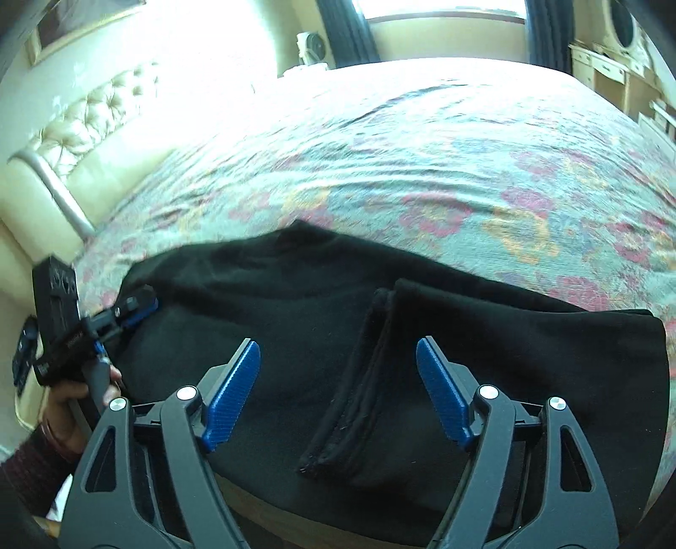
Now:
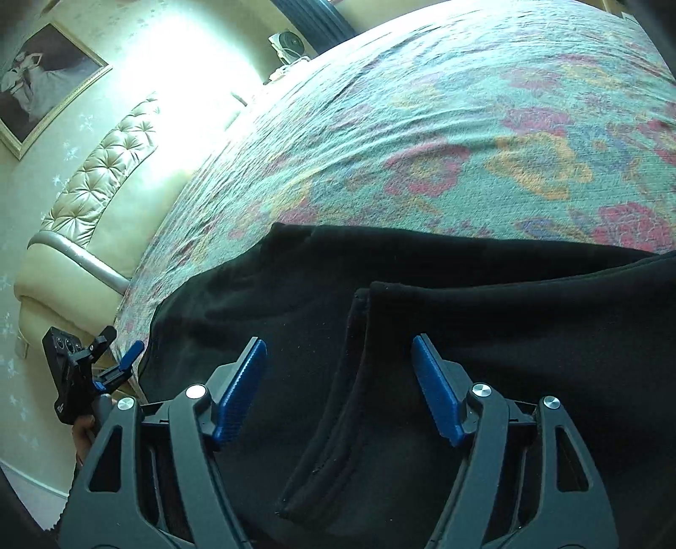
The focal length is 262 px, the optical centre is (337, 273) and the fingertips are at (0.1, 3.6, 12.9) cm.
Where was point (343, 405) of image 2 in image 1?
[357, 385]
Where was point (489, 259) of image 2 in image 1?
[479, 291]
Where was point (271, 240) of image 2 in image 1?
[292, 233]
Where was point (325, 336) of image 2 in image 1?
[341, 324]
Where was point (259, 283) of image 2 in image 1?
[276, 267]
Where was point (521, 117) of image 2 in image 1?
[517, 195]
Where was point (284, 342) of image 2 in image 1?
[296, 323]
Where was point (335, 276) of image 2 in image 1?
[357, 279]
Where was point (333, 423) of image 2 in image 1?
[348, 398]
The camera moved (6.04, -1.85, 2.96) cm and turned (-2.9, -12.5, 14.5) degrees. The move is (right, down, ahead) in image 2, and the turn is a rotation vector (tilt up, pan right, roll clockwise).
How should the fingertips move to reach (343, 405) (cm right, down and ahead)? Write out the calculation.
Same point in image 1: (357, 385)
Lens distortion: small
Corrected for the turn = (357, 385) rotated by (2.9, 12.5, -14.5) degrees = (442, 359)
Disparity in x = 442 - 343 = 99 px
Pixels from centre = 442 - 337 = 105 px
Depth = (focal length * move right - pixels from centre * move ahead) / disparity = (262 * 6.04 - 105 * 2.96) / 99 = (1582.48 - 310.8) / 99 = 1271.68 / 99 = 12.8 cm
Right of the camera ~ 0.3 cm
Down from the camera ~ 7.1 cm
Offset = (right, down, depth) - fingertips = (0.3, 7.1, 12.8) - (0.1, 3.6, 12.9) = (0.2, 3.5, -0.1) cm
Would the fingertips close on that exact spot? no
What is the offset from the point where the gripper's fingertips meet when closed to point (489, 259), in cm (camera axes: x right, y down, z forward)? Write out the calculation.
Same point in image 1: (479, 291)
Lens distortion: too large to triangulate
Depth by eye ~ 11.4 cm
Right of the camera ~ 7.5 cm
Down from the camera ~ -0.7 cm
Offset = (right, down, depth) - fingertips = (7.5, -0.7, 11.4) - (0.1, 3.6, 12.9) = (7.4, -4.3, -1.5) cm
Would the fingertips close on that exact spot? no
